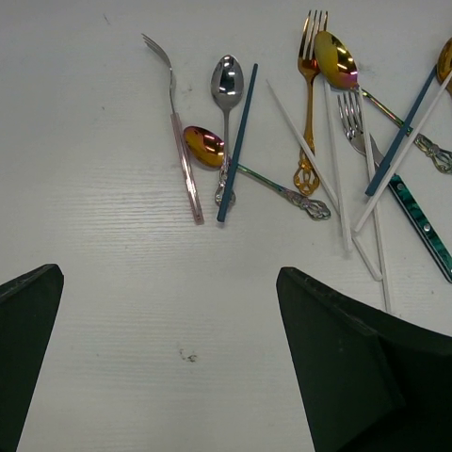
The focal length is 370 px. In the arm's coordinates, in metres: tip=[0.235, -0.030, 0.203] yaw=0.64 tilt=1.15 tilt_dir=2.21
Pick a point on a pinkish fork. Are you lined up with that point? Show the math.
Pinkish fork: pixel (187, 169)
Going straight down, the gripper lands at: (176, 307)
Offset right in the image ≈ 0.011 m
Offset up in the image ≈ 0.133 m
Image right, in the arm's axes = (cos(yaw), sin(yaw)) = (cos(0.64), sin(0.64)) = (0.802, 0.597)
Image up, in the arm's axes = (-sin(yaw), cos(yaw)) = (-0.597, 0.802)
Move = offset right × image right + offset up × image up = 0.011 × (0.802, 0.597) + 0.133 × (-0.597, 0.802) = (-0.071, 0.113) m
New position = tip + move = (0.235, -0.030) + (-0.071, 0.113) = (0.164, 0.083) m
Distance to move = √((-0.071)² + 0.113²) = 0.133 m
Lined up (within 0.02 m)? 0.133 ≥ 0.02, so no
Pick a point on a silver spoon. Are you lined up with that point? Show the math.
Silver spoon: pixel (227, 81)
Going straight down, the gripper lands at: (176, 307)
Offset right in the image ≈ 0.051 m
Offset up in the image ≈ 0.225 m
Image right, in the arm's axes = (cos(yaw), sin(yaw)) = (cos(0.64), sin(0.64)) = (0.802, 0.597)
Image up, in the arm's axes = (-sin(yaw), cos(yaw)) = (-0.597, 0.802)
Move = offset right × image right + offset up × image up = 0.051 × (0.802, 0.597) + 0.225 × (-0.597, 0.802) = (-0.093, 0.211) m
New position = tip + move = (0.235, -0.030) + (-0.093, 0.211) = (0.142, 0.181) m
Distance to move = √((-0.093)² + 0.211²) = 0.231 m
Lined up (within 0.02 m)? 0.231 ≥ 0.02, so no
